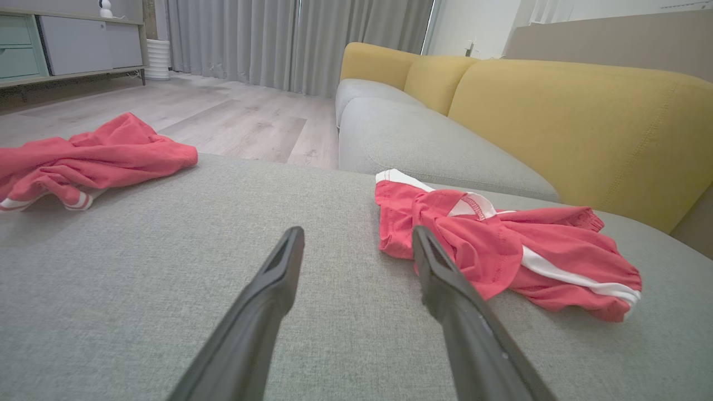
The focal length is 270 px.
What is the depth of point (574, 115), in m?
0.758
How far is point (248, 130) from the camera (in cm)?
175.0
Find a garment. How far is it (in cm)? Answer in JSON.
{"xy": [538, 252], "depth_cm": 23.7}
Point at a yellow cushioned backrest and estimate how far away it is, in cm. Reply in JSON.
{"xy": [605, 126], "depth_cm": 66.4}
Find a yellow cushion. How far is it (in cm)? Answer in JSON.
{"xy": [375, 63], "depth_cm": 256.9}
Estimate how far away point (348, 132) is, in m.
1.039
